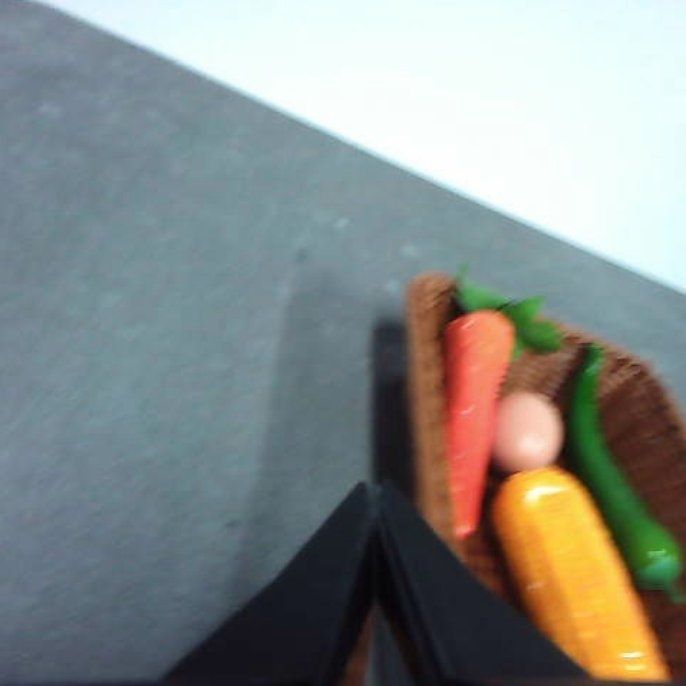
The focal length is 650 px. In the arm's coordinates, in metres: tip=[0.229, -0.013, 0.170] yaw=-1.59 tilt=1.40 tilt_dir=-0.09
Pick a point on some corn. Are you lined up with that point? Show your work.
Corn: at (573, 573)
Spot straight below the gripper: below the picture
Gap right in the picture ≈ 0.137 m
Gap up in the picture ≈ 0.103 m
Picture right, in the arm's axes = (cos(yaw), sin(yaw)) = (cos(-1.59), sin(-1.59)) = (-0.019, -1.000)
Picture up, in the arm's axes = (-sin(yaw), cos(yaw)) = (1.000, -0.019)
Move = gap right · picture right + gap up · picture up = 0.137 · (-0.019, -1.000) + 0.103 · (1.000, -0.019) = (0.100, -0.139) m
Target = tip + move = (0.229, -0.013) + (0.100, -0.139) = (0.329, -0.152) m
Distance to move = √(0.100² + (-0.139)²) = 0.171 m
Lined up (within 0.02 m)? 0.171 ≥ 0.02, so no
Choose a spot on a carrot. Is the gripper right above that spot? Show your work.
Carrot: at (475, 401)
Spot straight below the gripper: below the picture
Gap right in the picture ≈ 0.100 m
Gap up in the picture ≈ 0.201 m
Picture right, in the arm's axes = (cos(yaw), sin(yaw)) = (cos(-1.59), sin(-1.59)) = (-0.019, -1.000)
Picture up, in the arm's axes = (-sin(yaw), cos(yaw)) = (1.000, -0.019)
Move = gap right · picture right + gap up · picture up = 0.100 · (-0.019, -1.000) + 0.201 · (1.000, -0.019) = (0.199, -0.104) m
Target = tip + move = (0.229, -0.013) + (0.199, -0.104) = (0.428, -0.117) m
Distance to move = √(0.199² + (-0.104)²) = 0.225 m
Lined up (within 0.02 m)? 0.225 ≥ 0.02, so no
